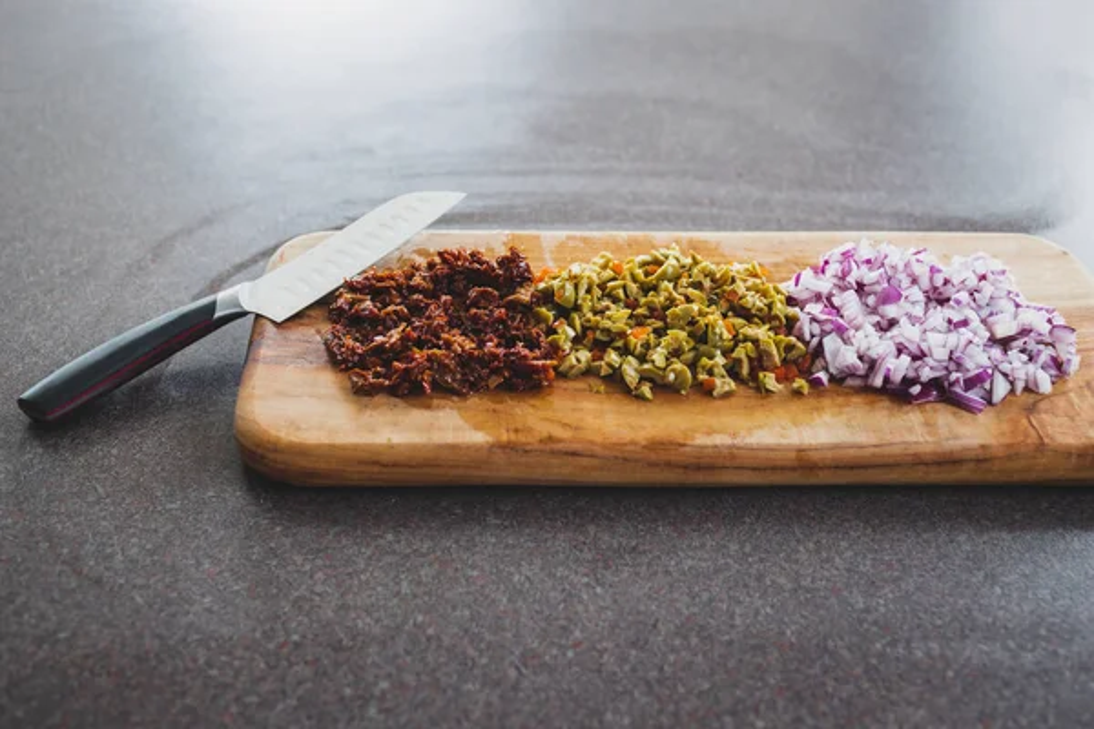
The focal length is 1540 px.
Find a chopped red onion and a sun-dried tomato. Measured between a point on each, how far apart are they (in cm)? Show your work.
Chopped red onion: pixel (928, 325), depth: about 81.9 cm
Sun-dried tomato: pixel (440, 327), depth: about 81.4 cm
Gap across the image: about 25.9 cm
Depth gap = 81.9 - 81.4 = 0.5 cm
Total distance = sqrt(gap across the image^2 + depth gap^2) = sqrt(25.9^2 + 0.5^2) = 25.9 cm
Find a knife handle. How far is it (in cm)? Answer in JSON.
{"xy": [128, 356], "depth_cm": 80.3}
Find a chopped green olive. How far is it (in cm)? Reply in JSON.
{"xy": [668, 323], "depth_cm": 82.2}
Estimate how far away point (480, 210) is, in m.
1.017
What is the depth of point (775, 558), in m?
0.764
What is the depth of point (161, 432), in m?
0.815
